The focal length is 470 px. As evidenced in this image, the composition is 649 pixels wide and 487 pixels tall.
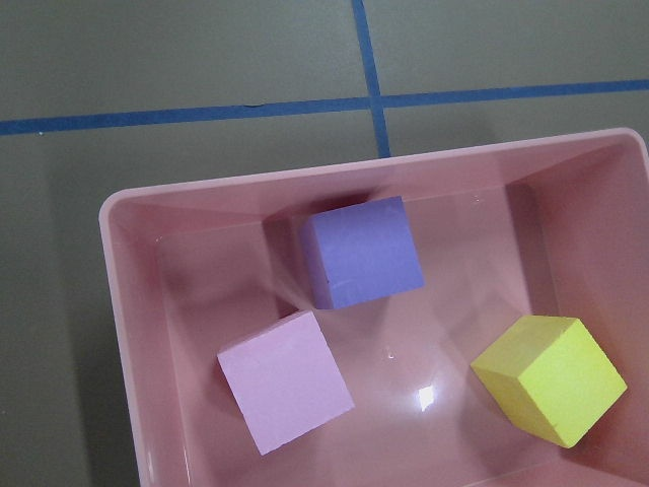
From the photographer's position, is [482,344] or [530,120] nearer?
[482,344]

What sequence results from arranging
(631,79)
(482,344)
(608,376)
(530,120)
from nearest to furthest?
(608,376)
(482,344)
(530,120)
(631,79)

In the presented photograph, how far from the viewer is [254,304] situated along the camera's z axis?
13.11 inches

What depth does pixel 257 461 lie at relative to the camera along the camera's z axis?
0.324 m

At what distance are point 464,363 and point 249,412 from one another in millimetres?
176

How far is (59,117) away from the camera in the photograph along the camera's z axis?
0.327 m

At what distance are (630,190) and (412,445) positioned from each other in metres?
0.232

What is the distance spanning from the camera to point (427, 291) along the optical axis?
362 millimetres

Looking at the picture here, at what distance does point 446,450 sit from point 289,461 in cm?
11.8

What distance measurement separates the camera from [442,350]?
1.178 feet

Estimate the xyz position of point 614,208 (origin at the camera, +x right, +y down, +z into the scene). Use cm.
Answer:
(19.9, -2.5, 32.2)

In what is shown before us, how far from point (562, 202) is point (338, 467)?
261 millimetres

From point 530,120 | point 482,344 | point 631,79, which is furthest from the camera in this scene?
point 631,79

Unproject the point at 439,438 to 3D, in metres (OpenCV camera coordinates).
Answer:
(0.086, 0.144, 0.352)

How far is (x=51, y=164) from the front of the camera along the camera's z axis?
323mm

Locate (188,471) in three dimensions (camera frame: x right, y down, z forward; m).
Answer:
(-0.091, 0.151, 0.314)

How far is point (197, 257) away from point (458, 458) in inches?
9.60

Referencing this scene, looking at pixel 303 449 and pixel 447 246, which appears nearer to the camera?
pixel 303 449

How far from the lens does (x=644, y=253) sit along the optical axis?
30.6cm

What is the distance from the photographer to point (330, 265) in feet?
0.950

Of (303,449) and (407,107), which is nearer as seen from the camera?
(303,449)

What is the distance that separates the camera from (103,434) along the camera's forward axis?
312 mm

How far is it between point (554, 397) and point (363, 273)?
153mm
